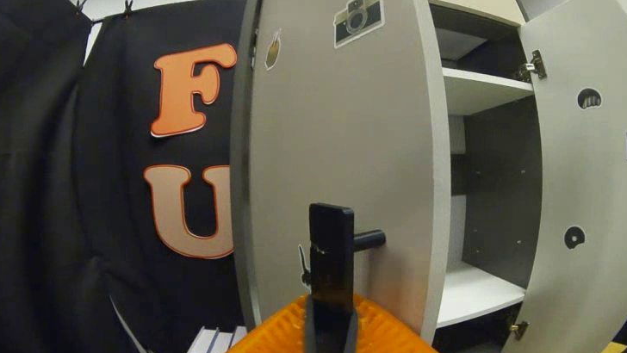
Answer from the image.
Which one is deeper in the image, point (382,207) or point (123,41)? point (123,41)
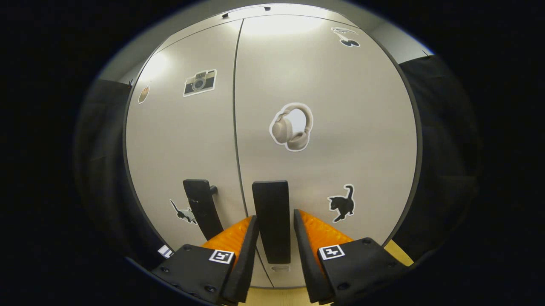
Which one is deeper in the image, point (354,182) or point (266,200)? point (354,182)
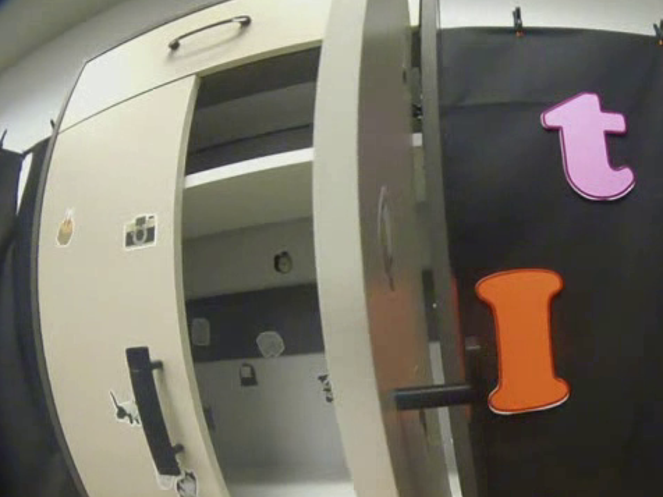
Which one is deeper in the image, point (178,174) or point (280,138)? point (280,138)
